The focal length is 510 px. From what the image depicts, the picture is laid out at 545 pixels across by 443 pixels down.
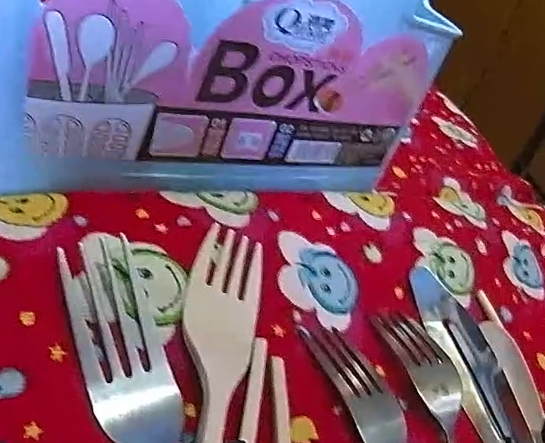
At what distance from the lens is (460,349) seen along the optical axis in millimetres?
197

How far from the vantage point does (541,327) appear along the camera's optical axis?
240mm

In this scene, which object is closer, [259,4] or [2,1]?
[2,1]

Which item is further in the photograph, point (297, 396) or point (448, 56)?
point (448, 56)

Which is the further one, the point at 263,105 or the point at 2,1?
the point at 263,105

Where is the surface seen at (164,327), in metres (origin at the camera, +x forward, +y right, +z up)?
(0.151, -0.032, -0.032)

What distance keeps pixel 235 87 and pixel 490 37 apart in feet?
3.44

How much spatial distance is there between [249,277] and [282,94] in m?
0.07

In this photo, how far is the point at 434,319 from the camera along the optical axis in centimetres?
20.7

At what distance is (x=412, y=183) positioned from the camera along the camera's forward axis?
305 millimetres

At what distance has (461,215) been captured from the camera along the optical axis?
265 millimetres

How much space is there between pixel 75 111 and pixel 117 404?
96mm

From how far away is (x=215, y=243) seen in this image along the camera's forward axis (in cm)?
17.7

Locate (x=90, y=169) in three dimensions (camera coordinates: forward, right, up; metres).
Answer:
(0.178, -0.065, 0.020)

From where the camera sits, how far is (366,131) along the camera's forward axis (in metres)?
0.23

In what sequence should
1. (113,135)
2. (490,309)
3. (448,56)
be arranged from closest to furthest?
1. (113,135)
2. (490,309)
3. (448,56)

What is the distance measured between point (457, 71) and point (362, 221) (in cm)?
104.9

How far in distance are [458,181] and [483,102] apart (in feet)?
2.68

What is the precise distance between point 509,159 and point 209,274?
938 mm

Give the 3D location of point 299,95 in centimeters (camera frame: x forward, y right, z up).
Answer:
(19.3, 1.2, 4.8)

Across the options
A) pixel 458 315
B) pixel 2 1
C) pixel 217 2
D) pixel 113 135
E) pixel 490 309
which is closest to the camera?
pixel 2 1

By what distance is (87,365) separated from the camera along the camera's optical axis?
5.21 inches

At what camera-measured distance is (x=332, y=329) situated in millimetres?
187
